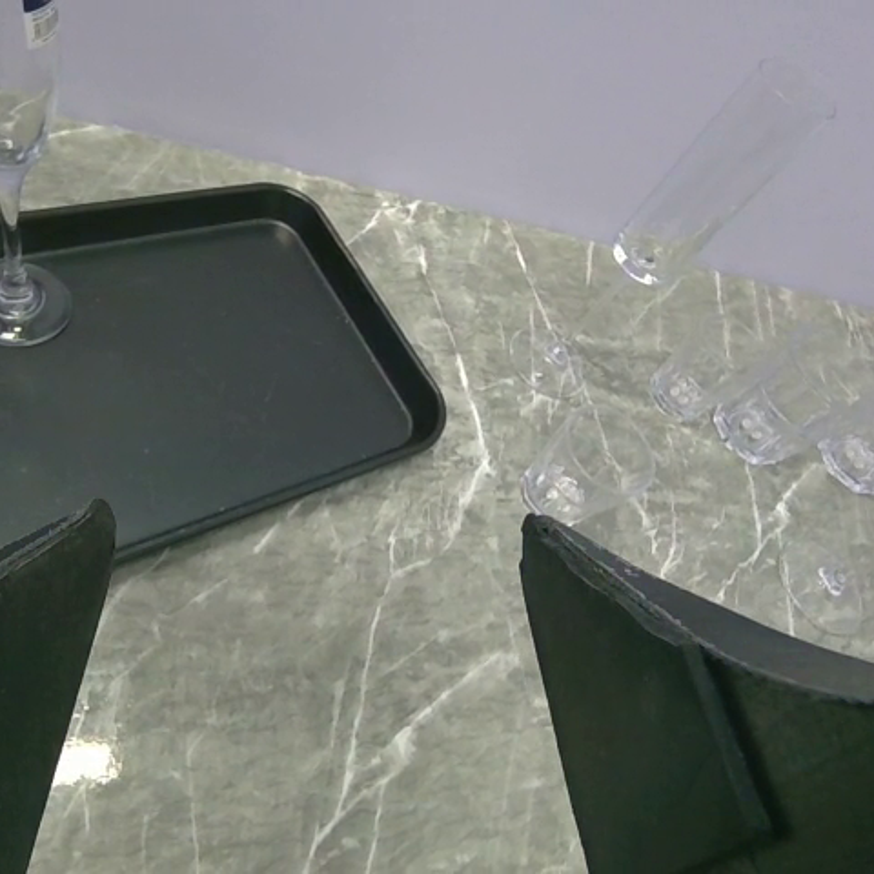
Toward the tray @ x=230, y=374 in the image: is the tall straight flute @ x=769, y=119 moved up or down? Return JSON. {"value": "down"}
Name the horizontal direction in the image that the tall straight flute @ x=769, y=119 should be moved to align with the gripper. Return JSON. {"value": "left"}
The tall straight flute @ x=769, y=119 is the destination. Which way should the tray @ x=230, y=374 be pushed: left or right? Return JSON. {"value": "right"}
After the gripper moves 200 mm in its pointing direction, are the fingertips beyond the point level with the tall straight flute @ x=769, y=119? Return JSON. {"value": false}
